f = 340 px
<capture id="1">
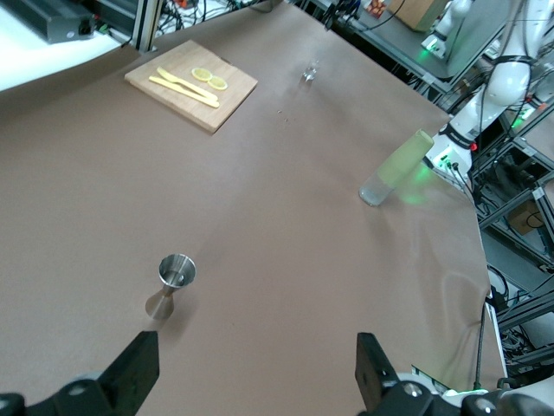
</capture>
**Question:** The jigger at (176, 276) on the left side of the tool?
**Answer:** Yes

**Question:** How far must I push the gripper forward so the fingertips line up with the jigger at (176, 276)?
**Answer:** That'd be 0.271m.

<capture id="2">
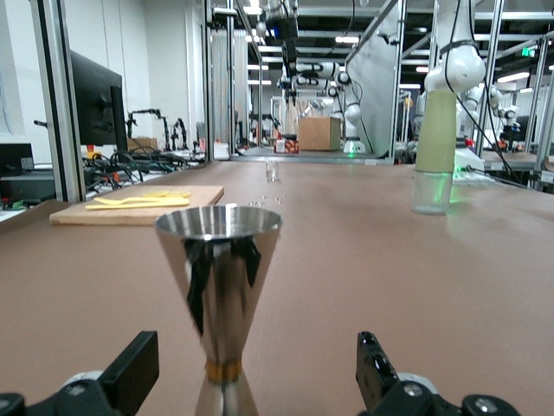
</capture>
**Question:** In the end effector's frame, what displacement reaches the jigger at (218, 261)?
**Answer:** The jigger at (218, 261) is 0.009m left, 0.051m up and 0.052m back.

